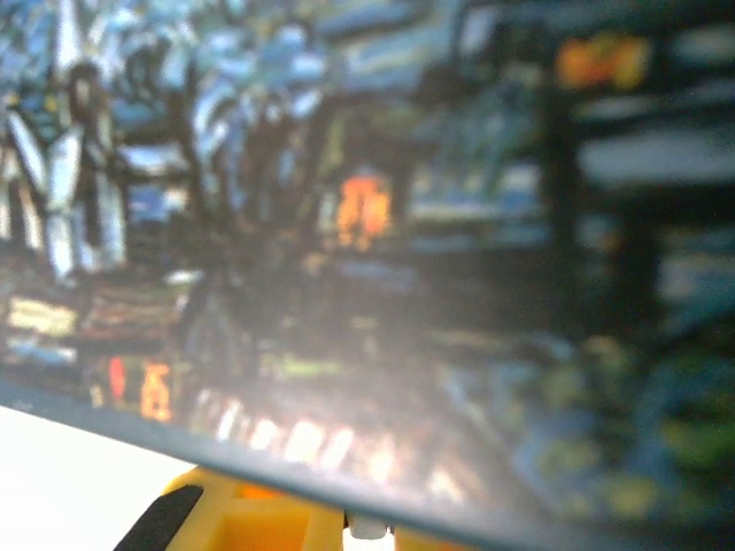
Which one is less deep in the scene, the surface at <229, 488> or the surface at <33, 441>?
the surface at <229, 488>
What's the camera's distance to the surface at <91, 481>?
6.3 inches
Estimate the real-world distance between the surface at <283, 524> and the surface at <33, 441>.
6.8 inches
The surface at <18, 497> or the surface at <283, 524>: which one is nearer the camera?
the surface at <283, 524>
